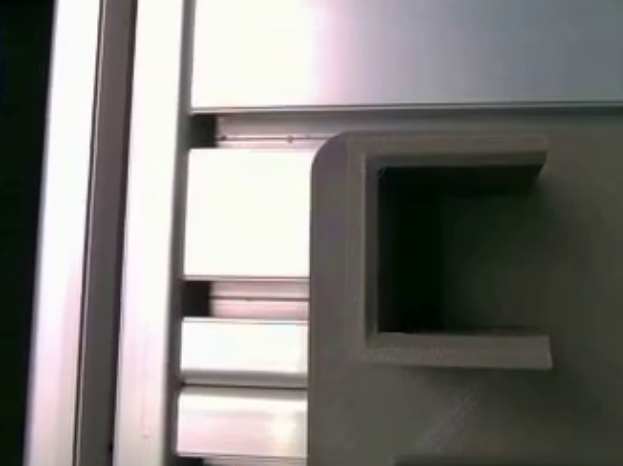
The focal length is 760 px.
[request] How far does the point at (119,266) lie from the point of view of this shot?
[A] 3.9 inches
[B] 6.9 inches
[C] 12.2 inches
[reply] B
[request] Depth estimate for the point at (408,111), please.
[A] 10.9 inches
[B] 3.9 inches
[C] 18.3 inches
[D] 6.5 inches
[reply] D
[request] Please tell me the depth of the point at (299,157) as seen from the camera.
[A] 6.6 inches
[B] 3.5 inches
[reply] A
[request] I need to know: is the point at (71,4) nearer the camera than the point at (0,100) is?
[A] No
[B] Yes
[reply] B
[request] how far away is the point at (281,184) from the camera in this shot
[A] 2.1 inches
[B] 3.7 inches
[C] 6.6 inches
[D] 11.9 inches
[reply] C
[request] Please estimate how far the point at (0,100) lies from the point at (71,4).
[A] 36.3 inches
[B] 76.8 inches
[C] 162.3 inches
[reply] A
[request] Please determine how far apart the point at (299,157) and the point at (281,184) are. Measure in inches.
[reply] 0.3 inches.
